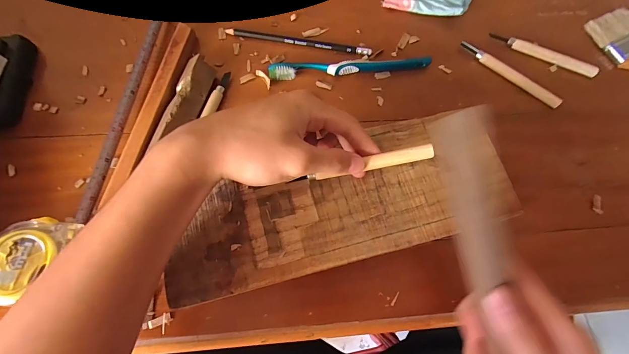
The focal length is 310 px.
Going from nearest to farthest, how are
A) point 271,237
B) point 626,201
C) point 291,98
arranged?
point 291,98 < point 271,237 < point 626,201

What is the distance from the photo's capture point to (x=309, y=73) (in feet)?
1.18

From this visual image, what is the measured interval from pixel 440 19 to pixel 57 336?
0.47 meters

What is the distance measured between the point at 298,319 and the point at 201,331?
0.279ft

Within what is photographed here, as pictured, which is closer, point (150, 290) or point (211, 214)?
point (150, 290)

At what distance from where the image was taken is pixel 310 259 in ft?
0.83

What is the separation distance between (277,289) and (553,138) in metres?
0.34

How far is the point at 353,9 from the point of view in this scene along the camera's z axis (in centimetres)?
38.8

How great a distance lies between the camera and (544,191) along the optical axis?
32.1 cm

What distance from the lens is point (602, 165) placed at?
0.33m

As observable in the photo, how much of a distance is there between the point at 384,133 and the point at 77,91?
333 mm

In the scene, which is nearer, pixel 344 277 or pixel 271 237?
pixel 271 237

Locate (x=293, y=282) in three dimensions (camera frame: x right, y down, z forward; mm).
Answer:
(-20, 96, 280)

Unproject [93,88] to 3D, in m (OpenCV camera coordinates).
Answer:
(-0.244, -0.098, 0.340)

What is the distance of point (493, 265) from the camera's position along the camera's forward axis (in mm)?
232

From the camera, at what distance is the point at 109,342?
182 millimetres

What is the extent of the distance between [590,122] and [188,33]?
473 mm

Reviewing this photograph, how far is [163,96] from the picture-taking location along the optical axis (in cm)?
32.3

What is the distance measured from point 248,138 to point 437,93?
254 mm

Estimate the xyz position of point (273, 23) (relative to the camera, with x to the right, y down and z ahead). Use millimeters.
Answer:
(-51, -190, 380)

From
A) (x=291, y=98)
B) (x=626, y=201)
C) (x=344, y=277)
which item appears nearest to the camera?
(x=291, y=98)

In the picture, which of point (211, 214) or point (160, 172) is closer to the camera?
point (160, 172)

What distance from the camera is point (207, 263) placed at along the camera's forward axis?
0.815 ft
